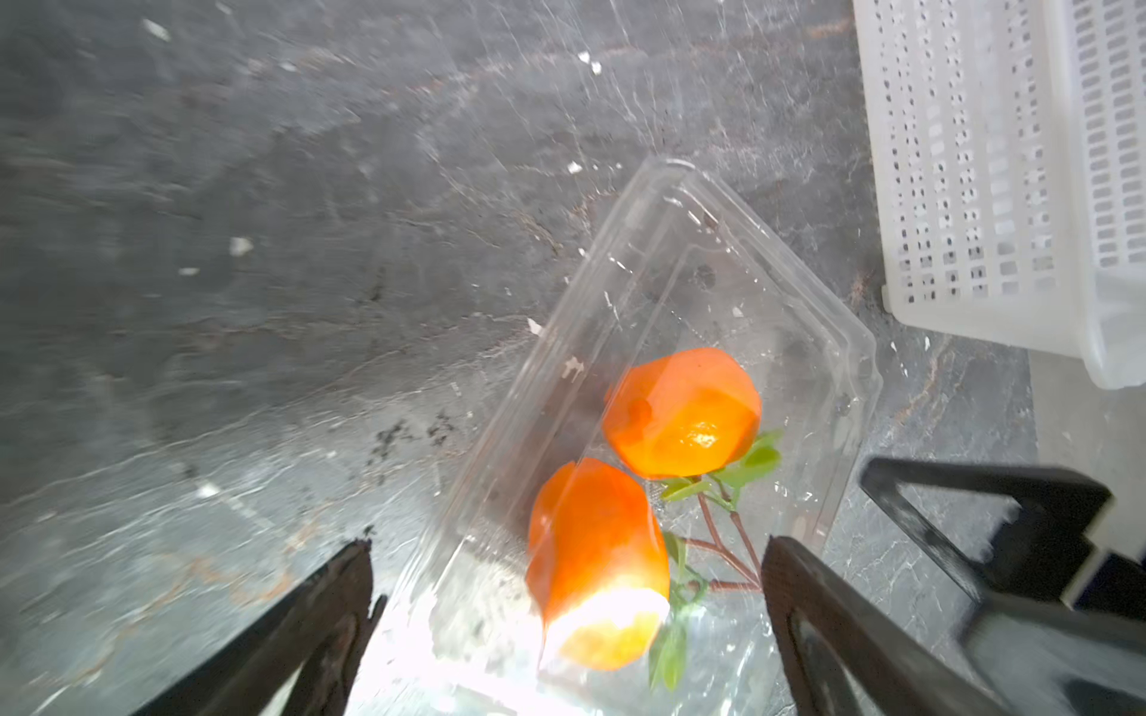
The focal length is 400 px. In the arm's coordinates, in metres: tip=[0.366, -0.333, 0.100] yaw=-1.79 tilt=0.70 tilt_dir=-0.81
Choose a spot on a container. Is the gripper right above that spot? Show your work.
Container: at (690, 277)
Going straight down, the gripper lands at: (487, 487)
Error right in the image ≈ 0.109 m
Error up in the image ≈ 0.095 m
Image right, in the arm's axes = (cos(yaw), sin(yaw)) = (cos(-1.79), sin(-1.79)) = (-0.217, -0.976)
Image up, in the arm's axes = (-sin(yaw), cos(yaw)) = (0.976, -0.217)
Move = error right · image right + error up · image up = 0.109 · (-0.217, -0.976) + 0.095 · (0.976, -0.217) = (0.069, -0.127) m
Target = tip + move = (0.366, -0.333) + (0.069, -0.127) = (0.435, -0.460) m
Length of the move = √(0.069² + (-0.127)²) = 0.145 m
Lined up (within 0.02 m)? 0.145 ≥ 0.02, so no
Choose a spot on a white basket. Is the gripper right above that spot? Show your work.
White basket: at (1000, 85)
Going straight down, the gripper lands at: (487, 487)
Error right in the image ≈ 0.240 m
Error up in the image ≈ 0.183 m
Image right, in the arm's axes = (cos(yaw), sin(yaw)) = (cos(-1.79), sin(-1.79)) = (-0.217, -0.976)
Image up, in the arm's axes = (-sin(yaw), cos(yaw)) = (0.976, -0.217)
Move = error right · image right + error up · image up = 0.240 · (-0.217, -0.976) + 0.183 · (0.976, -0.217) = (0.127, -0.274) m
Target = tip + move = (0.366, -0.333) + (0.127, -0.274) = (0.493, -0.607) m
Length of the move = √(0.127² + (-0.274)²) = 0.302 m
Lined up (within 0.02 m)? 0.302 ≥ 0.02, so no
